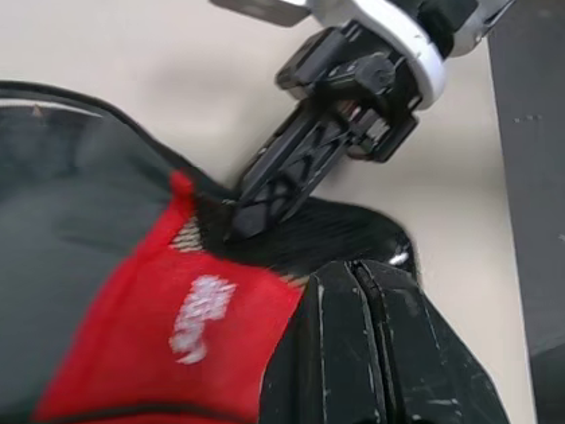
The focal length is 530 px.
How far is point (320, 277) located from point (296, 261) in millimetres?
149

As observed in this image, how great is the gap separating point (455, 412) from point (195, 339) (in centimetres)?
15.7

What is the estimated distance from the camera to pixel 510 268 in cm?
26.0

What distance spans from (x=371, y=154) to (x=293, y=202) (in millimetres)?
41

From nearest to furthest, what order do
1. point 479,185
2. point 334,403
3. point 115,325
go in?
point 334,403 → point 115,325 → point 479,185

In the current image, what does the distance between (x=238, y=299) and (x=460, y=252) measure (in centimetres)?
12.3

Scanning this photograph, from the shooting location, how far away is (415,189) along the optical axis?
296 millimetres

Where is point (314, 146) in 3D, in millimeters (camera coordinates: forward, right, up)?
(223, 14, 27)

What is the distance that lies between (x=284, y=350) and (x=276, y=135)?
168 millimetres

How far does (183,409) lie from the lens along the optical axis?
0.190 metres

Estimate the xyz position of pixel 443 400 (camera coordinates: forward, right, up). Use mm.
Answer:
(60, 19, -22)

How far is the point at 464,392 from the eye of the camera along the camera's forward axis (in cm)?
6.2

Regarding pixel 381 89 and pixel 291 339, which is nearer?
pixel 291 339

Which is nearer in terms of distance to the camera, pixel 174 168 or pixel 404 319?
pixel 404 319

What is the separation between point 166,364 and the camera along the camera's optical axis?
0.655 feet

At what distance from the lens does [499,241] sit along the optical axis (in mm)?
273

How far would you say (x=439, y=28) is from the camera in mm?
224

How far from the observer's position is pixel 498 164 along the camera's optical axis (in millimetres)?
313

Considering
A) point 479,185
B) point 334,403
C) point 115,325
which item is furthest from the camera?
point 479,185

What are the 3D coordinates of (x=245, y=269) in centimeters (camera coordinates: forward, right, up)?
(22.6, -1.5, -2.5)

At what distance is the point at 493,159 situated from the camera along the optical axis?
316 millimetres

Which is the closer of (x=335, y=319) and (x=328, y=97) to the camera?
(x=335, y=319)

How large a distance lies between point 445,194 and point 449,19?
0.344 ft
